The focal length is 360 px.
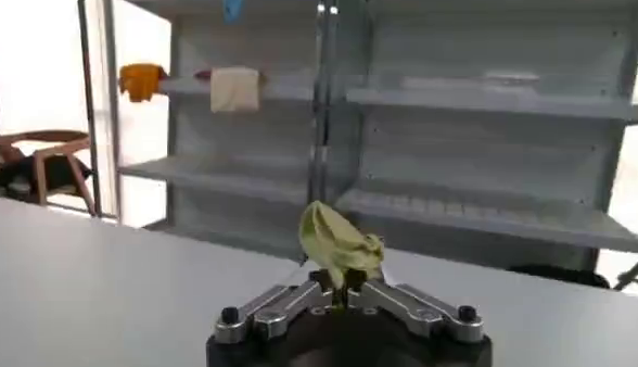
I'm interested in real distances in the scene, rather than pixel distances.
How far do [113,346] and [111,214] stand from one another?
7.418 feet

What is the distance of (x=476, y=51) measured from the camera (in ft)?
4.48

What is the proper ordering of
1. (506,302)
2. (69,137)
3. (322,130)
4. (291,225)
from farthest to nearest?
(69,137) > (291,225) > (322,130) > (506,302)

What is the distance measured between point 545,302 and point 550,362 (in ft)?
0.47

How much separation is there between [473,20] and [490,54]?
144 mm

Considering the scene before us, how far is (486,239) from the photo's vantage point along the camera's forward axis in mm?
1399

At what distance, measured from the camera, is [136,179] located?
2.22 m

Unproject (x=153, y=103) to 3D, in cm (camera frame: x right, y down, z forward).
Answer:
(-98.0, -47.1, 210.9)

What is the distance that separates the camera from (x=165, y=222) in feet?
5.96

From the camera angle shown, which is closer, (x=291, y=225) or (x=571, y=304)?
(x=571, y=304)

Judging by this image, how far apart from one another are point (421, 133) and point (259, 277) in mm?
1087

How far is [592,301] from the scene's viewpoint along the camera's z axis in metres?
0.53

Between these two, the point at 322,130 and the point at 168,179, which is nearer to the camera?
the point at 322,130

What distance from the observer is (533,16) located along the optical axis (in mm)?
1285

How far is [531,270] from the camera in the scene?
1256mm

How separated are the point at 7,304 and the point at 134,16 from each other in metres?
2.08

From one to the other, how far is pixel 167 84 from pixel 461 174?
1.20 meters

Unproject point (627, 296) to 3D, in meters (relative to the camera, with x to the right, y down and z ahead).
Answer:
(0.474, 0.174, 0.549)

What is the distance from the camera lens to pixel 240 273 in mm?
544

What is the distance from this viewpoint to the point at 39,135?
85.75 inches

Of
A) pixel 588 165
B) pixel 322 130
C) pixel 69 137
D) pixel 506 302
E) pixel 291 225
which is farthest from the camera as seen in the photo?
pixel 69 137

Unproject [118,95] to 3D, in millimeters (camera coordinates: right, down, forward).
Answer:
(-1226, -541, 2175)

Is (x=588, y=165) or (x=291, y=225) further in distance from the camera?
(x=291, y=225)
